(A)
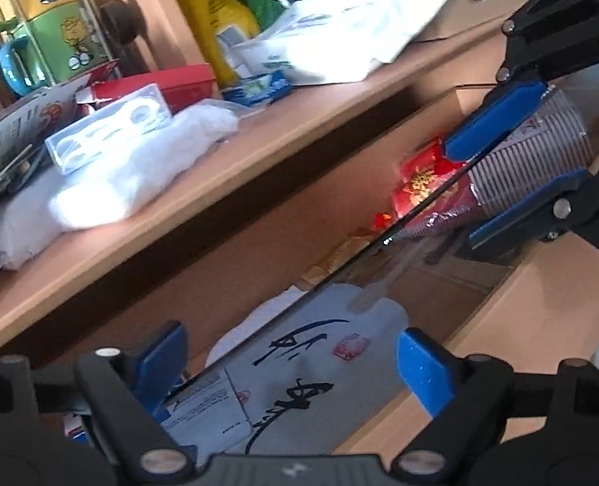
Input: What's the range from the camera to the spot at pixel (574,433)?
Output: 2.4 in.
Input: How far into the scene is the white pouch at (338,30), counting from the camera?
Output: 11.8 in.
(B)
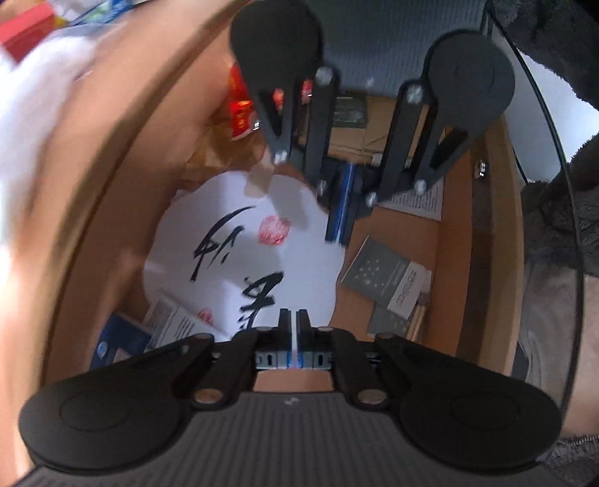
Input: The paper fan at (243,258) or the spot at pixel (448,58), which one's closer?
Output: The spot at pixel (448,58).
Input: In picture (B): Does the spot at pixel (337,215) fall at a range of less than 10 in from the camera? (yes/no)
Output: Yes.
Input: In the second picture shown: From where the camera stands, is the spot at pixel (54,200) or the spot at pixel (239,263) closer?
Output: The spot at pixel (54,200).
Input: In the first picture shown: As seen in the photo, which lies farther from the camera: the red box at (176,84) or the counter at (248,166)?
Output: The red box.
